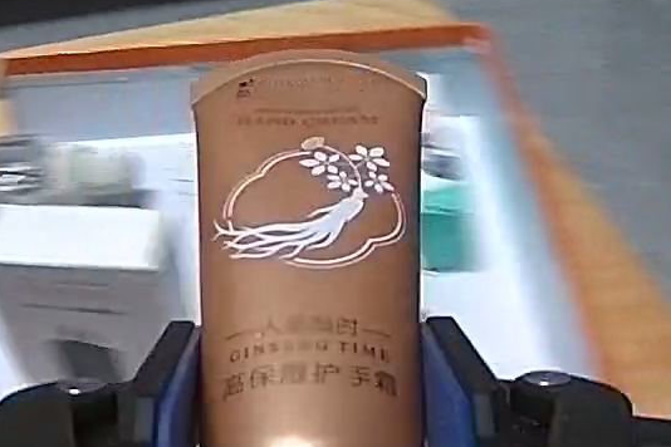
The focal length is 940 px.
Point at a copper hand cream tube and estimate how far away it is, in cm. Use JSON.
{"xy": [302, 141], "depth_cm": 15.3}
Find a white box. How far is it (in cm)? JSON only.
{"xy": [86, 283], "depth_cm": 25.3}
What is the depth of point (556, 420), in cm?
9.1
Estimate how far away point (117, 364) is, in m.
0.268
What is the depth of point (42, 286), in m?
0.257
